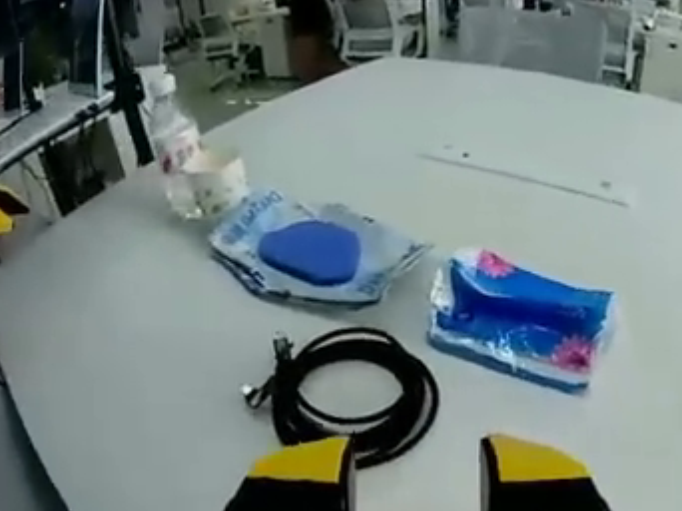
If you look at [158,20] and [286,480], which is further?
[158,20]

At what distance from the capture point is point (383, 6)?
8.600 feet

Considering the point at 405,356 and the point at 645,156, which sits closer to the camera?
the point at 405,356

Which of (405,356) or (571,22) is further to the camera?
(571,22)

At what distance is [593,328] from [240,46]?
4926mm

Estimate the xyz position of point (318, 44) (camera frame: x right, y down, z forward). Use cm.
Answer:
(-27.2, -197.2, 363.3)

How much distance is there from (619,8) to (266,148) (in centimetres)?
292.7

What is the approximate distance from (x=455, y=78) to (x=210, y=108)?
3544 mm

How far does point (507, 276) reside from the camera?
31.0 centimetres

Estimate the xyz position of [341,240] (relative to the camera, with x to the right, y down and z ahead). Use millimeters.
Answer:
(1, -14, 404)

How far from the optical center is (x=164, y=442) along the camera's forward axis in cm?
26.6

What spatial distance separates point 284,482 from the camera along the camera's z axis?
0.083 meters

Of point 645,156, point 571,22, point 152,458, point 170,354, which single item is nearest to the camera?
point 152,458

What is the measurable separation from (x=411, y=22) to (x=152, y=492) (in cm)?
365.9

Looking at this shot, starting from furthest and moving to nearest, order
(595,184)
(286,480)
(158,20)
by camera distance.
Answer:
(158,20), (595,184), (286,480)

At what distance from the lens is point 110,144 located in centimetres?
189.2

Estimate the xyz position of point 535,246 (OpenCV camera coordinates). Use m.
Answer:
(0.190, -0.009, 0.384)

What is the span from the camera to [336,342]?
1.014 feet

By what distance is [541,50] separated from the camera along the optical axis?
98.2 cm

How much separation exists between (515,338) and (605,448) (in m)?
0.104

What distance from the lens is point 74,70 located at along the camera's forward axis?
25.75 inches

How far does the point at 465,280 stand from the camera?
30.5cm

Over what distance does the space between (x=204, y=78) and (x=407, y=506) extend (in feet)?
16.302
